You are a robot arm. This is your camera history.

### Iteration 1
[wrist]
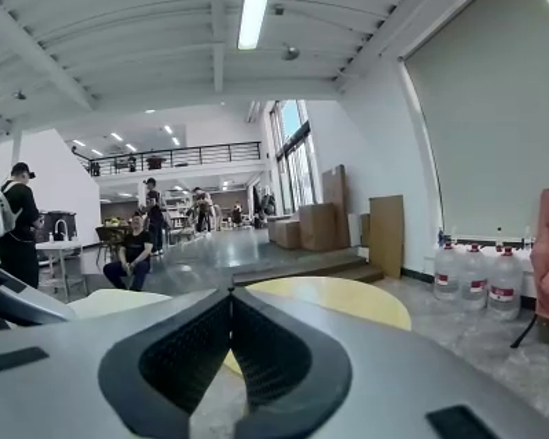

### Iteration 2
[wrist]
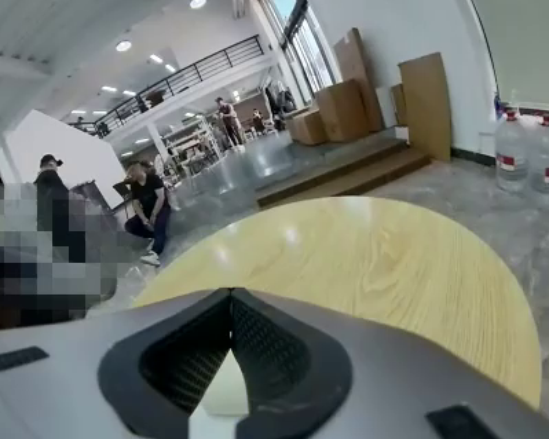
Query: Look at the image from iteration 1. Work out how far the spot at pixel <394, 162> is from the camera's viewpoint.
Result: 7.8 ft
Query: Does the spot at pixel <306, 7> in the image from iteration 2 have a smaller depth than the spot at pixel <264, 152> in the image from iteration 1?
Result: Yes
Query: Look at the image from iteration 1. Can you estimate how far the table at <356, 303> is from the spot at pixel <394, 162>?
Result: 7.5 ft
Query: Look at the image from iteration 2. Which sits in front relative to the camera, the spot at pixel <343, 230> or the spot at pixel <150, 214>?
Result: The spot at pixel <343, 230>
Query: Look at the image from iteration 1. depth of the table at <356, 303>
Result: 2.1 ft
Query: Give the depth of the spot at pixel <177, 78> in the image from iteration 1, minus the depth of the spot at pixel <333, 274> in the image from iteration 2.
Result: 6.1 ft
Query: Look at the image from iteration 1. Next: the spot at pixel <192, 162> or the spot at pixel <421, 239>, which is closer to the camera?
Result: The spot at pixel <421, 239>
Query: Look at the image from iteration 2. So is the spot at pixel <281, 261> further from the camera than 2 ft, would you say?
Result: No
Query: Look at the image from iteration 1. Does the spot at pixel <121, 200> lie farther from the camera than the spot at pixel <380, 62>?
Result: Yes
